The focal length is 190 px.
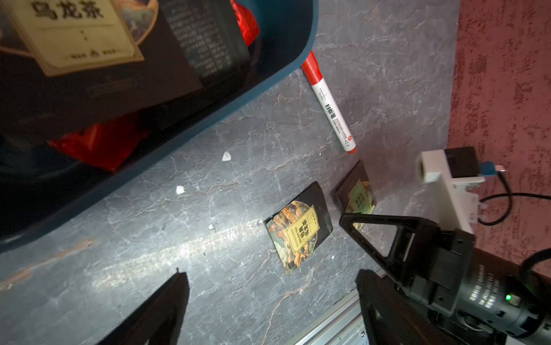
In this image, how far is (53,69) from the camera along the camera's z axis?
0.073 m

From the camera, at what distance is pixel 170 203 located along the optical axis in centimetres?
16.1

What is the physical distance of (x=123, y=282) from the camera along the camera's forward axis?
0.149 metres

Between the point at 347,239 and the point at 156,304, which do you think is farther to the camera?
the point at 347,239

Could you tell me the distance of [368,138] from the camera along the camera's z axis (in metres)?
0.308

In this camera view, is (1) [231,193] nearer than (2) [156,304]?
No

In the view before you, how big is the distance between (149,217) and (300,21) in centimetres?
18.5

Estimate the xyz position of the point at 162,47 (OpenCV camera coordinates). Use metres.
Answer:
(-0.057, -0.060, 0.100)

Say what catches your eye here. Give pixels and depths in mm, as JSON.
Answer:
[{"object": "cream-label sachet", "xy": [74, 33], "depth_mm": 77}, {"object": "tan-label sachet", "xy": [299, 233], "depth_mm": 240}, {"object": "marker pen", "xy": [331, 105], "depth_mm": 233}]

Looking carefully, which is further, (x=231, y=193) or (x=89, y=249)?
(x=231, y=193)

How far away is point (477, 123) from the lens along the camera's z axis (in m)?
0.500

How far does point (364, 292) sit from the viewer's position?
90mm

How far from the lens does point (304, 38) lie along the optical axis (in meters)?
0.142

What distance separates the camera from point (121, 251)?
0.481 ft

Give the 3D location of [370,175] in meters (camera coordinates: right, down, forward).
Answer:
(0.163, 0.006, 0.324)

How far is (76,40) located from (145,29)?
0.029m

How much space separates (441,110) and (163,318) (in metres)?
0.617
